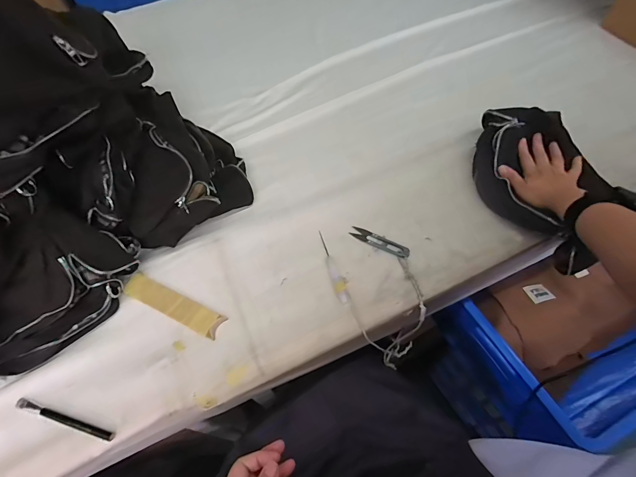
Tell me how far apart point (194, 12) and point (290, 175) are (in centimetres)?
74.7

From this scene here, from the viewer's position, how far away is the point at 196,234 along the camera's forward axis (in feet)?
1.987

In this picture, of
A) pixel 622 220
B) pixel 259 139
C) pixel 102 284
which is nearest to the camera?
pixel 622 220

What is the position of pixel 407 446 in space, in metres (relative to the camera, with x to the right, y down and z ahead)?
(0.133, 0.309, 0.511)

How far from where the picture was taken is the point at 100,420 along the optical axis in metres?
0.437

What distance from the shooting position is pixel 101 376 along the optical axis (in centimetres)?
46.4

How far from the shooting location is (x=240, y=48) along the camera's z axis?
109.0cm

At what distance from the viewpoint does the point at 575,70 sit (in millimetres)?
967

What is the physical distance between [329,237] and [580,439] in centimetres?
48.5

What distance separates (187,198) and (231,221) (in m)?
0.096

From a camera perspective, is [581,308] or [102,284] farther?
[581,308]

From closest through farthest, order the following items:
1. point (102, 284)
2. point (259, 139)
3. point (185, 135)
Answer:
point (102, 284), point (185, 135), point (259, 139)

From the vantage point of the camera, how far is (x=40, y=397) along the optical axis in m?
0.464

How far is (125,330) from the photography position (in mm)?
500

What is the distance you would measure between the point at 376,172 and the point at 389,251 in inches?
7.13

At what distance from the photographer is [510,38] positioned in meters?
1.097

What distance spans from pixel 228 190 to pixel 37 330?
0.352m

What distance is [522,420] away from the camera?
628mm

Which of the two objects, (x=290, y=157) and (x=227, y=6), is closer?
(x=290, y=157)

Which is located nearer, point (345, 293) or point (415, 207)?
point (345, 293)

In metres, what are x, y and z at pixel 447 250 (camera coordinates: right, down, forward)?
(0.212, 0.019, 0.563)

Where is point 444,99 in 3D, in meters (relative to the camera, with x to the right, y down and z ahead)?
(0.471, -0.518, 1.275)

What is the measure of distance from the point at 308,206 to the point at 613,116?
0.888m
